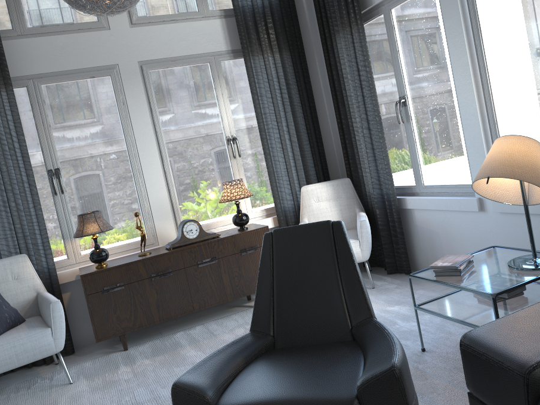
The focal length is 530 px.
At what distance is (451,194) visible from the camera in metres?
3.67

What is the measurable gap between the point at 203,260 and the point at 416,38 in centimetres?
221

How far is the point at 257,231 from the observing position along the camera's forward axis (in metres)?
4.08

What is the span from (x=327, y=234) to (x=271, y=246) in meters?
0.26

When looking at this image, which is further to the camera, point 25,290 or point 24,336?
point 25,290

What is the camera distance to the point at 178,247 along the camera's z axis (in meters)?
3.98

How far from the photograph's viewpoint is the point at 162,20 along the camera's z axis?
4.28 m

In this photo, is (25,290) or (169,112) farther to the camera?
(169,112)

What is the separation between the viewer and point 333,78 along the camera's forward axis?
4.50m

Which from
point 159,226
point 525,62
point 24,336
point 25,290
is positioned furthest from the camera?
point 159,226

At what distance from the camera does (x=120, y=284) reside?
12.2ft

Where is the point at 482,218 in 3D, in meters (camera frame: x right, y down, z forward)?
(1.37, 0.10, 3.38)

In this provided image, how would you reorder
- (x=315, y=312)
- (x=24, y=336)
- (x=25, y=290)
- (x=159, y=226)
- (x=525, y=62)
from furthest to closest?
(x=159, y=226)
(x=25, y=290)
(x=24, y=336)
(x=525, y=62)
(x=315, y=312)

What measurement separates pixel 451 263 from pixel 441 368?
19.4 inches

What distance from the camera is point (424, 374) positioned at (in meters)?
2.48

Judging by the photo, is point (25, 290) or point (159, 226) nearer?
point (25, 290)

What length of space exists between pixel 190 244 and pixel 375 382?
2.55 meters

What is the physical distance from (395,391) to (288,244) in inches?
34.7

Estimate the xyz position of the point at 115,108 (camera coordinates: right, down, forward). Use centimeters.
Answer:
(-122, -75, 419)

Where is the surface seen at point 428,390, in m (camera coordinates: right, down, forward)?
(0.69, 0.82, 2.32)

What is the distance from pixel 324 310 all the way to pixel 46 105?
2852 millimetres

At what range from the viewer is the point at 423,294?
3.59 m

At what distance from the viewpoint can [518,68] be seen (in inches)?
115
